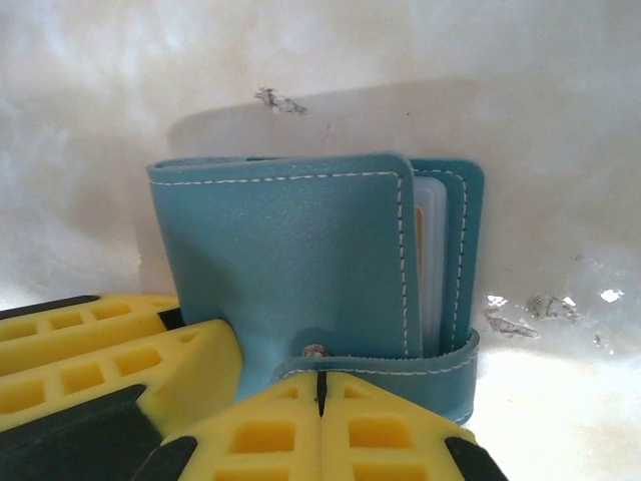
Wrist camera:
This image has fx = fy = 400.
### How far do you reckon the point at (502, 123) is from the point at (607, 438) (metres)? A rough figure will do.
0.09

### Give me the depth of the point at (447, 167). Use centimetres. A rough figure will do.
9

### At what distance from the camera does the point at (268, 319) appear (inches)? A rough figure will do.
4

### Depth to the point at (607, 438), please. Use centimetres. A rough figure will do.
10

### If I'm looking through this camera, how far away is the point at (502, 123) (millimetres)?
82

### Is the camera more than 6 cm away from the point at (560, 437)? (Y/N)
Y

